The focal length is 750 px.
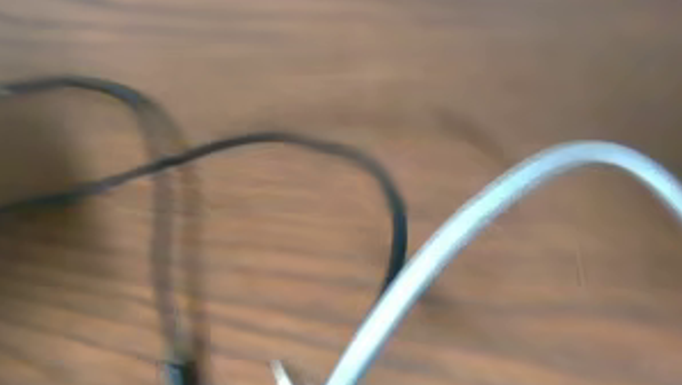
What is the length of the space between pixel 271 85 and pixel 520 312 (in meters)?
0.17

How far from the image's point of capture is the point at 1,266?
1.286 ft

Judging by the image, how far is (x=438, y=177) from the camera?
0.35 metres

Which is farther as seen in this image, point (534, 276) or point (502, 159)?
point (502, 159)

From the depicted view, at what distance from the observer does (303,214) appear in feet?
1.17

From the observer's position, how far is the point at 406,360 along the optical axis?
32.0cm

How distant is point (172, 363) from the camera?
0.34 m

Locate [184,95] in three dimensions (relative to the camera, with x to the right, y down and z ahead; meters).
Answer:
(-0.085, -0.052, 0.399)

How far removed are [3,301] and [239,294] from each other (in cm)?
13.8

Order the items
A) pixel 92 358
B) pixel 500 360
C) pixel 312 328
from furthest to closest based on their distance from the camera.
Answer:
1. pixel 92 358
2. pixel 312 328
3. pixel 500 360

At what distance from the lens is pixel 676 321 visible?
29.9cm

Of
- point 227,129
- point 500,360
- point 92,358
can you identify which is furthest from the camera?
point 227,129

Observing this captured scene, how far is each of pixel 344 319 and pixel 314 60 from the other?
135 mm

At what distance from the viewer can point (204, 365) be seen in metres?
0.34

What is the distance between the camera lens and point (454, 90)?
0.36 metres

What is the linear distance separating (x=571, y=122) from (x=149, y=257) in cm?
21.0

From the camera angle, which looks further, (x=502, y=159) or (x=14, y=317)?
(x=14, y=317)

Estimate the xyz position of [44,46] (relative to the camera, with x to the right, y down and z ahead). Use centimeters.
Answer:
(-17.8, -8.7, 43.9)

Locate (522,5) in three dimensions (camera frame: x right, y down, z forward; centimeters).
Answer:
(8.4, -8.7, 36.7)

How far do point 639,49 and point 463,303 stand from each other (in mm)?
137

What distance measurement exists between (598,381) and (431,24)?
0.18m

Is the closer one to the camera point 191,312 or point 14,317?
point 191,312

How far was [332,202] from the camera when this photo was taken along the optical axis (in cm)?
35.5
